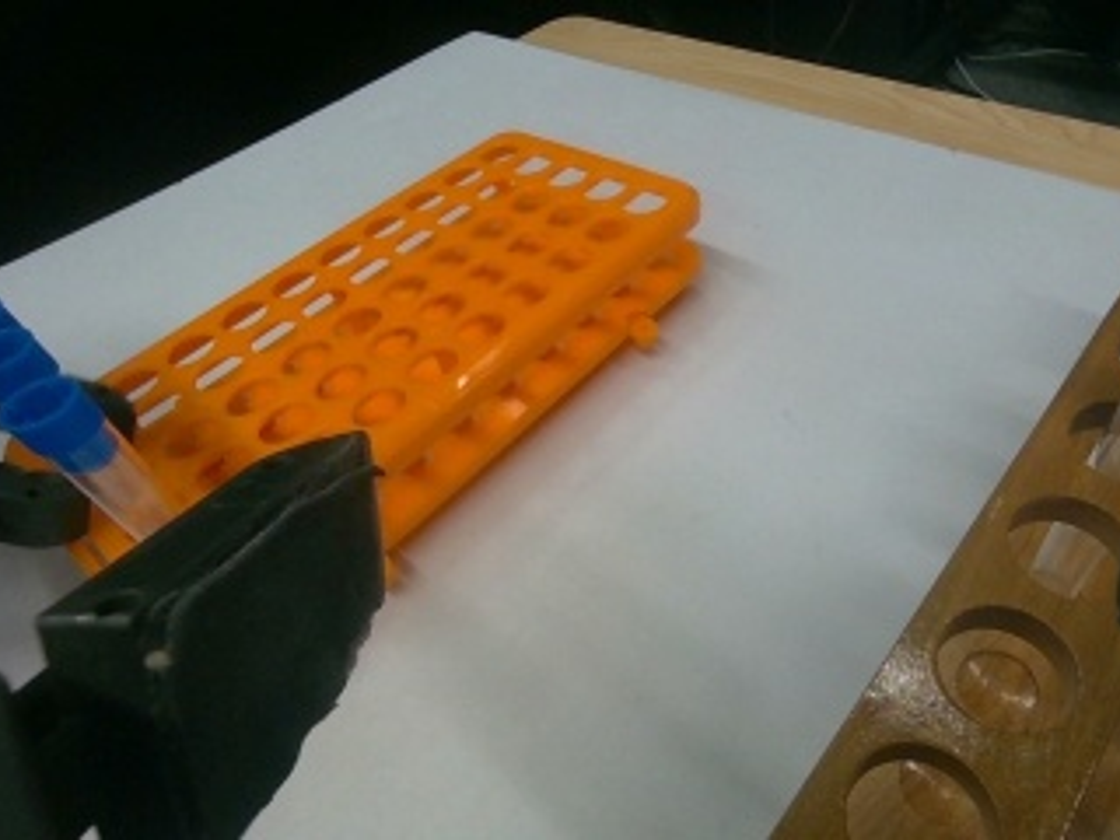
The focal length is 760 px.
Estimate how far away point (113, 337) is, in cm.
37.5
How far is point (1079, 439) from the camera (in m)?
0.163
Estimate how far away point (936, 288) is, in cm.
32.4
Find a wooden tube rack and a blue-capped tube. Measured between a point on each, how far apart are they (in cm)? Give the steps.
Wooden tube rack: at (1020, 708), depth ≈ 12.7 cm
Blue-capped tube: at (50, 414), depth ≈ 16.5 cm
Gap across the image ≈ 20.0 cm
Depth gap = 16.5 - 12.7 = 3.8 cm
Straight-line distance = √(gap across the image² + depth gap²) = √(20.0² + 3.8²) = 20.4 cm
